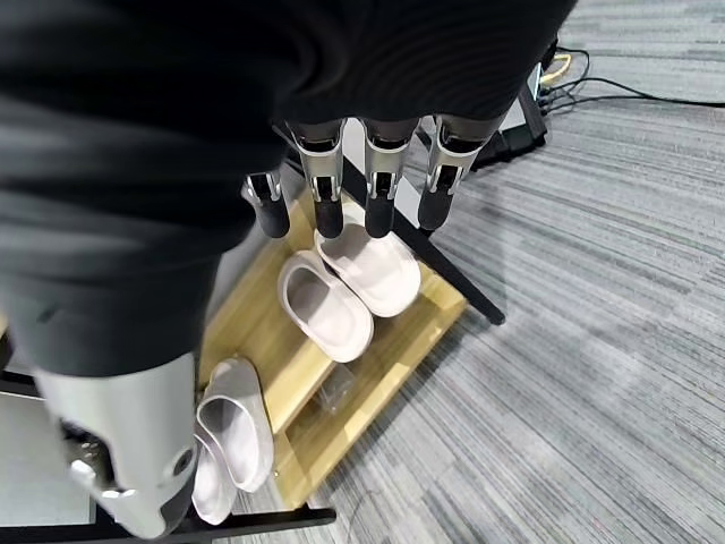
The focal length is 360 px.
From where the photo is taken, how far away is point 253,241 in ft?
2.228

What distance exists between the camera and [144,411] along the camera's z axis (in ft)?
0.212

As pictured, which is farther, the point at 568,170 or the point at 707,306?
the point at 568,170

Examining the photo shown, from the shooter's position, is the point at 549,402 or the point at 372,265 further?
the point at 549,402

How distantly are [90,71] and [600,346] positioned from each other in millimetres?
724

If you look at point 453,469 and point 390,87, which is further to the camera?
point 453,469

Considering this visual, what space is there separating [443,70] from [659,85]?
3.159 ft

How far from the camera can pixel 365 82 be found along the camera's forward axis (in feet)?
0.222

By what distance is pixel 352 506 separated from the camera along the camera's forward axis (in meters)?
0.748

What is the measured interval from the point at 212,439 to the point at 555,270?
68.8 centimetres

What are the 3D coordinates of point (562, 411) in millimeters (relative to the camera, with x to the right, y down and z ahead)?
(363, 201, 584)

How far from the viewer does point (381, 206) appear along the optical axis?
17.5 centimetres

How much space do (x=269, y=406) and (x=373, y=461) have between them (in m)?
0.311

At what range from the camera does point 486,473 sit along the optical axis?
0.615 meters

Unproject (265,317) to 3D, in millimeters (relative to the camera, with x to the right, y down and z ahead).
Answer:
(-148, 55, 690)

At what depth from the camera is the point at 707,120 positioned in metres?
0.620

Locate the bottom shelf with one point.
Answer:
[374,375]

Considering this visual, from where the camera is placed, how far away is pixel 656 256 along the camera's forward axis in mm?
589
